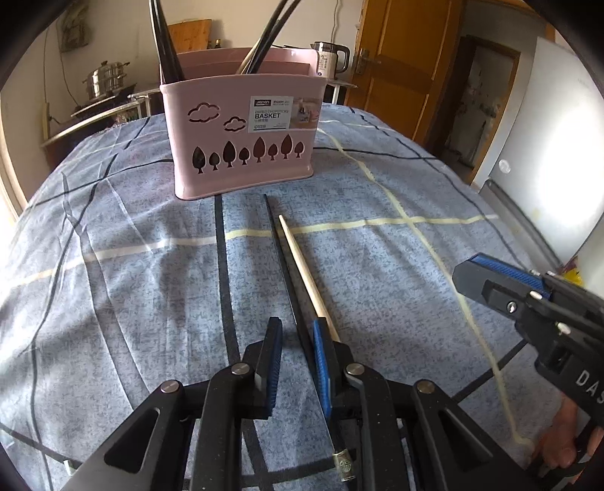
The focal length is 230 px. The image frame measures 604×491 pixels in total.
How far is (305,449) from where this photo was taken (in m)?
0.086

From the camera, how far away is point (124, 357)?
9.8 cm

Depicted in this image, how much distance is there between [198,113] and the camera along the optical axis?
0.141 metres

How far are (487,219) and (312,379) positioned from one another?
314mm

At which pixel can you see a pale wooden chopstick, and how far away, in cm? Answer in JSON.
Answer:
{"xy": [302, 268], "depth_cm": 15.4}

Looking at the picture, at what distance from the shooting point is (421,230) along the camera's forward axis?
199mm

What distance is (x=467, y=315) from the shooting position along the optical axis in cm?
14.4

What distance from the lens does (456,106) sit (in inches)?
78.70

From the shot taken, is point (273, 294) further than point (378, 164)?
No

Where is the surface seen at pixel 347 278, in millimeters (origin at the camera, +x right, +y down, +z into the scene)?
(32, 10, 155)

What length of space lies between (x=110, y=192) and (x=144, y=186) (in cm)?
4.8

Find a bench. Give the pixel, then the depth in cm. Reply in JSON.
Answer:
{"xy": [113, 287], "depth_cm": 12.3}

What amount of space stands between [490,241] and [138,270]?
1.180 ft

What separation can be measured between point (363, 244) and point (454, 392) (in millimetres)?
130

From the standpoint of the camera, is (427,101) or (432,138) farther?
(432,138)

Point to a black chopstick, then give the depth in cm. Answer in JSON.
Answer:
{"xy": [281, 261], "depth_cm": 15.8}

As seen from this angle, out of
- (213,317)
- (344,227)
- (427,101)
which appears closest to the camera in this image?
(213,317)

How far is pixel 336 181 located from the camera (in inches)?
9.12

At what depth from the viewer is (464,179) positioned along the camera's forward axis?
7.641 ft

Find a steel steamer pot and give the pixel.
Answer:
[104, 81]

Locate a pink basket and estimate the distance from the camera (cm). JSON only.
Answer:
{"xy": [242, 136], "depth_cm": 17.5}

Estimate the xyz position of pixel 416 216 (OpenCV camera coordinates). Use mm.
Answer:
(118, -48, 211)
